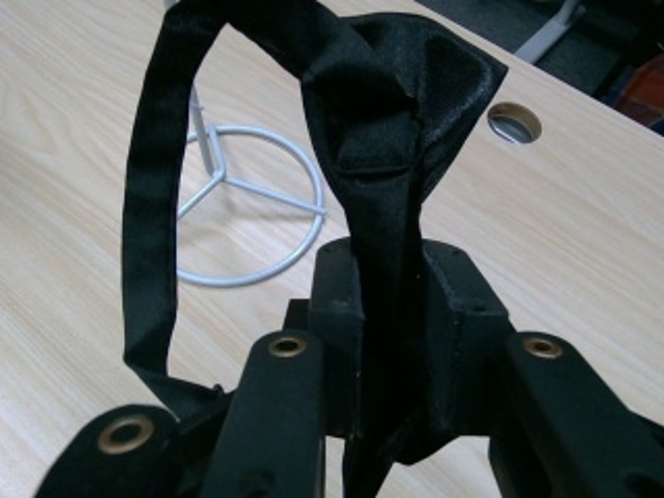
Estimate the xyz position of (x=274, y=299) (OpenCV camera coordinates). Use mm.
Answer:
(-37, 33, 298)

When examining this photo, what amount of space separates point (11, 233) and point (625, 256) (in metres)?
0.439

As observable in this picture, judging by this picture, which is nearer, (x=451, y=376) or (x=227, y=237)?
(x=451, y=376)

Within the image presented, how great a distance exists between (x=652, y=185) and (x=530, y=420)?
40.2 cm

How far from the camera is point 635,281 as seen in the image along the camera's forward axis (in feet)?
1.063

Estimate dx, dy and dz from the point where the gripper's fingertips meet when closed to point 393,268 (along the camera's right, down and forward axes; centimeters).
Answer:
(0.0, -0.2, -2.1)

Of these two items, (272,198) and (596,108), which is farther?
(596,108)

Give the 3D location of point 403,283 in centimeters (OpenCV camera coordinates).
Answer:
(1.5, 0.7, 9.2)

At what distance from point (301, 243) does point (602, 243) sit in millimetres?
229

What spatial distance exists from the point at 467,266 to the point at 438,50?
0.042 meters

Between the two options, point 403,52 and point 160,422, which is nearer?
point 160,422

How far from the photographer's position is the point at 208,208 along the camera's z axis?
32.8cm

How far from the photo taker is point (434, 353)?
8.4 cm

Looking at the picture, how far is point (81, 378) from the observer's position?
0.266 metres

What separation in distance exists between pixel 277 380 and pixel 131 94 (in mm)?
378

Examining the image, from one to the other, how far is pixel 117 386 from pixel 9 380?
6.0 centimetres

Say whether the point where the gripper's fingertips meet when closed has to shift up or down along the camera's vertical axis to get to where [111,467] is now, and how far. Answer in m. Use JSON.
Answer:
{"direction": "down", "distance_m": 0.019}

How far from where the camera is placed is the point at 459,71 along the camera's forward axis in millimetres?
86

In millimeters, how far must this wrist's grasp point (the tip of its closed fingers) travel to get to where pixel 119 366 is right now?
220

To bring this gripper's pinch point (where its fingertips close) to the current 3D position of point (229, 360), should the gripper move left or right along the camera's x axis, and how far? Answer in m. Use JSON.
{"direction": "left", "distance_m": 0.075}

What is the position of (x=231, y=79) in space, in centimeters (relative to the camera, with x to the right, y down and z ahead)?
(-8.6, -14.6, 39.1)

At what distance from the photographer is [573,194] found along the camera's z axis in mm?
358

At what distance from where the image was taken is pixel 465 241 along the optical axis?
0.330 meters

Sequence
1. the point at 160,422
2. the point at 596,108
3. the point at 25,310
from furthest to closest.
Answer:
1. the point at 596,108
2. the point at 25,310
3. the point at 160,422

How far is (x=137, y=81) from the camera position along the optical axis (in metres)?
0.382

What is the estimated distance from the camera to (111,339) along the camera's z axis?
0.278 metres

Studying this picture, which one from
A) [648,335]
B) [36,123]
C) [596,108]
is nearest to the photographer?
[648,335]
